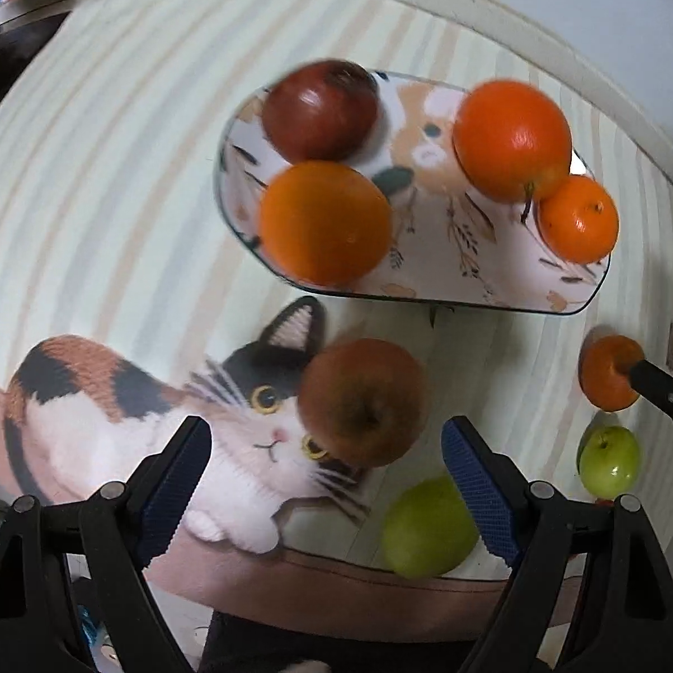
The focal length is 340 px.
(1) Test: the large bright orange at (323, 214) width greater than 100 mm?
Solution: no
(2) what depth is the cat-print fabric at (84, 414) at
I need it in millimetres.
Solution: I'd say 178 mm.
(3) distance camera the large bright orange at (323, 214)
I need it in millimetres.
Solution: Estimated at 135 mm.
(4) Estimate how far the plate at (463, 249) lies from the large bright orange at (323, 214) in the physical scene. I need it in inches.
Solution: About 4.1 in apart.
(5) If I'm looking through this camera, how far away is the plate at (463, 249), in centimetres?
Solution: Looks like 19.6 cm.
